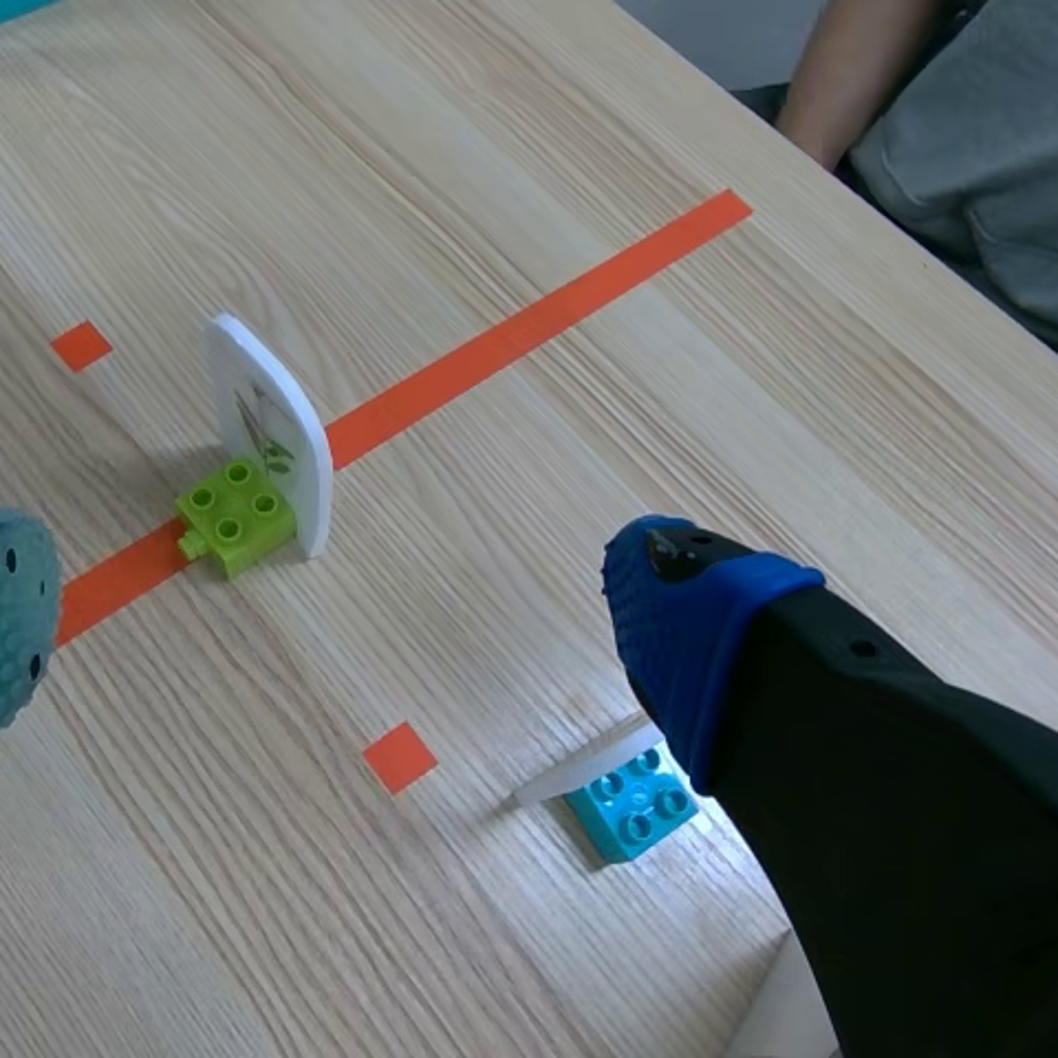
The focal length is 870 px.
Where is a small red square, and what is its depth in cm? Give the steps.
Position in the image: (402, 759)
Endpoints: (376, 775), (422, 741)
Span in the image = √((422 - 376)² + (775 - 741)²) = 57 px
Real span ≈ 2.0 cm
Distance = focal length × real span / span in the image = 870 × 2.0 / 57 = 30.5 cm
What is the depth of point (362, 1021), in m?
0.271
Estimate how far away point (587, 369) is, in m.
0.396
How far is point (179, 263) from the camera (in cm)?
39.3
